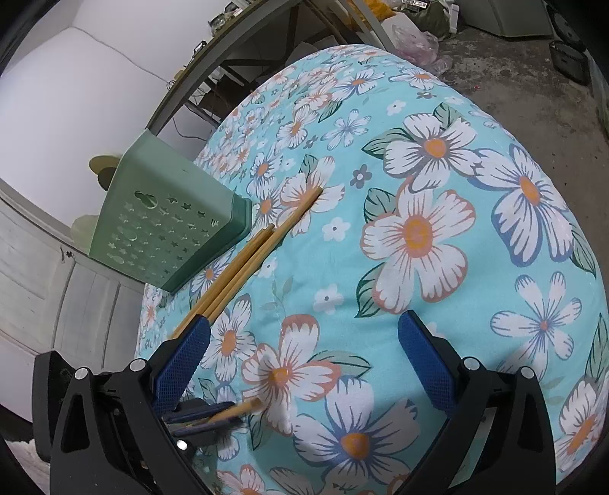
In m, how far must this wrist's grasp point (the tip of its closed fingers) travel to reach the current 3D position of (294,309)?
0.01

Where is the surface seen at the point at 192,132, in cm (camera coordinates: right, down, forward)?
(-95.1, -103.1, 167.7)

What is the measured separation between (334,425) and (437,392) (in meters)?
0.06

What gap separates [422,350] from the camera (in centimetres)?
8.0

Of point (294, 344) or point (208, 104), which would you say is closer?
point (294, 344)

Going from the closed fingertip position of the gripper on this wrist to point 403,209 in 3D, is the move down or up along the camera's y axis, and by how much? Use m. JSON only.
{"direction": "up", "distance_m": 0.060}

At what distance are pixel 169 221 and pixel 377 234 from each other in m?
0.19

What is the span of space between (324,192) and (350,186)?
0.02 m

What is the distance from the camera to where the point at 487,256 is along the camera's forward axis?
0.269ft

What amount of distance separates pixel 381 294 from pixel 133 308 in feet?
5.91

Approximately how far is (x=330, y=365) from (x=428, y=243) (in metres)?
0.08

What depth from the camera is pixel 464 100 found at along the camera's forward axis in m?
0.12

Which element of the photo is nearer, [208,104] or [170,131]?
[208,104]

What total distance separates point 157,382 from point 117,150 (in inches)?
74.21

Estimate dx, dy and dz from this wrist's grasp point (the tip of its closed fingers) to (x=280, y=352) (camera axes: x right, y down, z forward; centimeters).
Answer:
(-1.5, 2.6, 0.7)

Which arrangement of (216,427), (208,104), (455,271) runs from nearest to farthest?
(455,271) → (216,427) → (208,104)

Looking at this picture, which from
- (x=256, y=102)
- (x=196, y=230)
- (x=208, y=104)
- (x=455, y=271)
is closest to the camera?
(x=455, y=271)

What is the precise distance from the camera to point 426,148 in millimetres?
124

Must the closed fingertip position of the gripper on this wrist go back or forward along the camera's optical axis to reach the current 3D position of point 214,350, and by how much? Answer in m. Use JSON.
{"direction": "forward", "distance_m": 0.049}

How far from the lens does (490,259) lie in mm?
81

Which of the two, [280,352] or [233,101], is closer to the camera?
[280,352]

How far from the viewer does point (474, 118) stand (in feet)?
0.35

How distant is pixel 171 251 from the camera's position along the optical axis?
0.23 meters

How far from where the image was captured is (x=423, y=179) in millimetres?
119

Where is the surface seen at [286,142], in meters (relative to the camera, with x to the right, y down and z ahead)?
(-0.018, -0.124, 0.244)

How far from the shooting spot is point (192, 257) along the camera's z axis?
0.25 m

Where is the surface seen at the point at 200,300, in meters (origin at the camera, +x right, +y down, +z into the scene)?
(-0.102, 0.049, 0.218)
